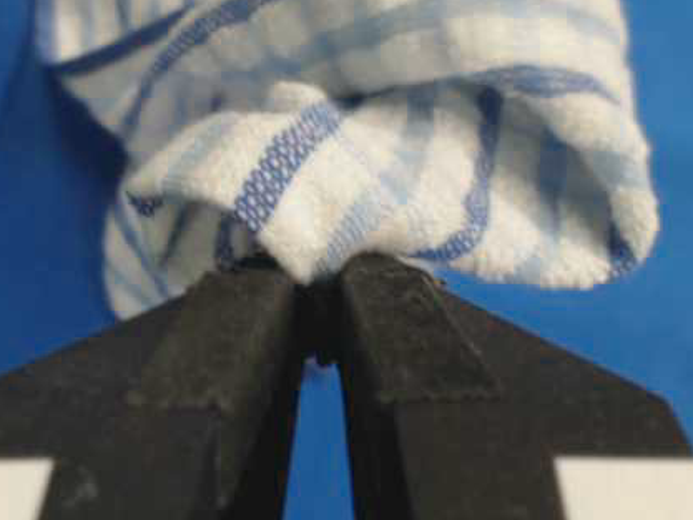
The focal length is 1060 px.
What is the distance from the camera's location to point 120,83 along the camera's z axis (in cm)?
34.4

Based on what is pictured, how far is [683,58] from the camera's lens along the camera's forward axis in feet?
1.230

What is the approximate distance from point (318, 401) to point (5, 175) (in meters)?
0.127

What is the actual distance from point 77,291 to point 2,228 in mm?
34

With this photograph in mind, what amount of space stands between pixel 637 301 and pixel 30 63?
0.218 m

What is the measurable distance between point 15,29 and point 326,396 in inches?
6.64

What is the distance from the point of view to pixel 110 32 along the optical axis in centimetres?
35.7

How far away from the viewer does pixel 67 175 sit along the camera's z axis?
1.134 feet

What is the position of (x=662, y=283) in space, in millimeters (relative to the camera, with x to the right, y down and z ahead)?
(102, 7, 346)

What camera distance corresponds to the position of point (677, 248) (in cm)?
35.0

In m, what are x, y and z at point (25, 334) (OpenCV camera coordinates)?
(-0.100, 0.023, 0.328)

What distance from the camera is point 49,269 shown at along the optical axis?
1.098ft

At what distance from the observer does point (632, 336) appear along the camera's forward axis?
340mm

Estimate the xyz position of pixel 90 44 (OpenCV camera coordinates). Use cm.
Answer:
(-8.7, -7.4, 35.6)

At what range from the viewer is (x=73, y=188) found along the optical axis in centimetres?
34.4

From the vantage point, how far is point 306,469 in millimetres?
318
